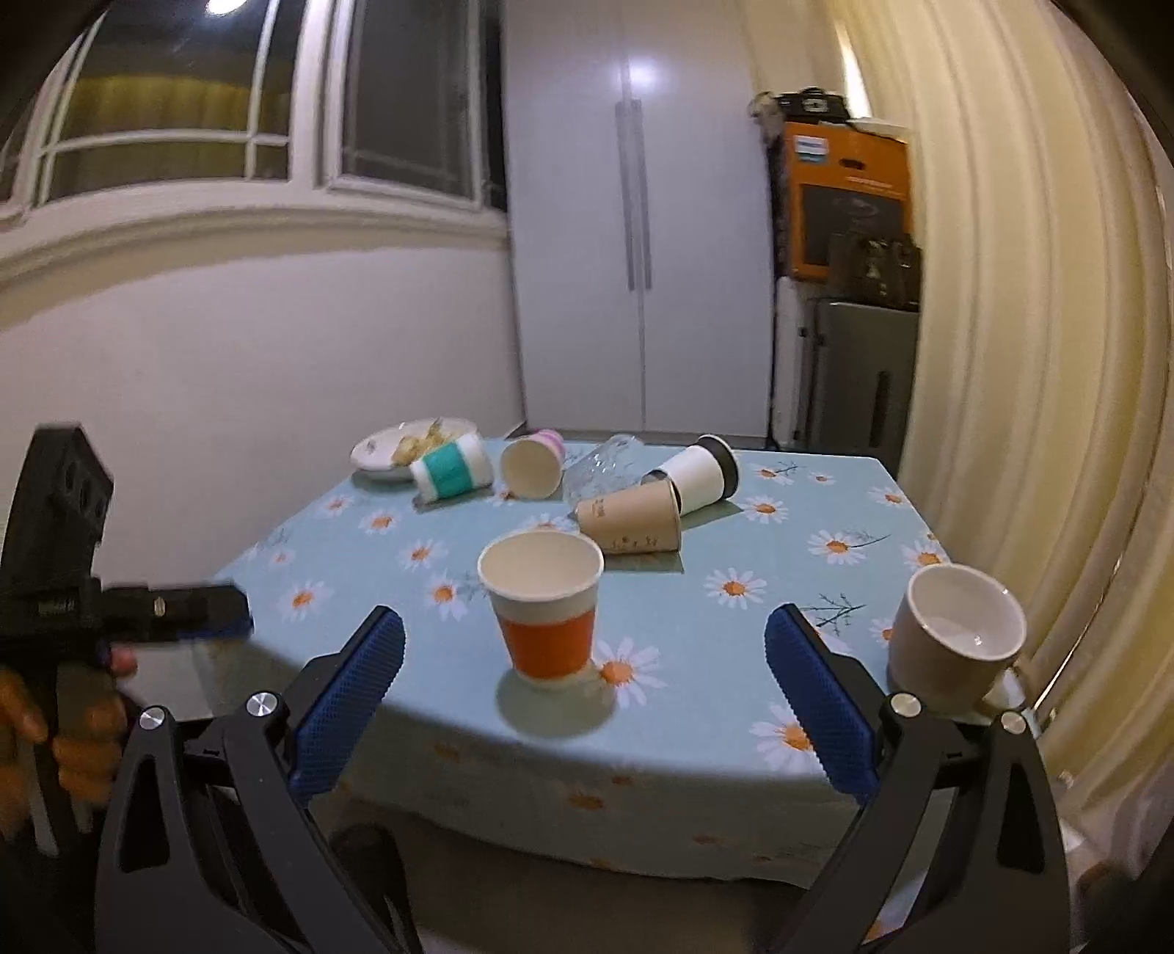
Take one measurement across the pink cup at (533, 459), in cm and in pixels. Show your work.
Real span ≈ 7.7 cm
Opposite edges: (533, 434), (533, 498)
Span in pixels = 498 - 434 = 64 px
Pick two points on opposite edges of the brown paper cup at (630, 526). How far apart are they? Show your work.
Real span ≈ 5.7 cm
Opposite edges: (622, 490), (636, 552)
Span in pixels = √((636 - 622)² + (552 - 490)²) = 64 px
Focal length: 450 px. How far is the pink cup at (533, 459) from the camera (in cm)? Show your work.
Distance from the camera = focal length × real span / span in pixels = 450 × 7.7 / 64 = 54.1 cm
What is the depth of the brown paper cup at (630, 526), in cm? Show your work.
Distance from the camera = focal length × real span / span in pixels = 450 × 5.7 / 64 = 40.1 cm
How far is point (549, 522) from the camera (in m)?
0.49
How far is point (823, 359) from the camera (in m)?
1.10
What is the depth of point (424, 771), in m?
0.31
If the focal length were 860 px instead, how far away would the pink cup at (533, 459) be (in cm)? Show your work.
Distance from the camera = focal length × real span / span in pixels = 860 × 7.7 / 64 = 103.5 cm
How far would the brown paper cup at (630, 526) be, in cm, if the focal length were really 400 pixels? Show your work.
Distance from the camera = focal length × real span / span in pixels = 400 × 5.7 / 64 = 35.6 cm
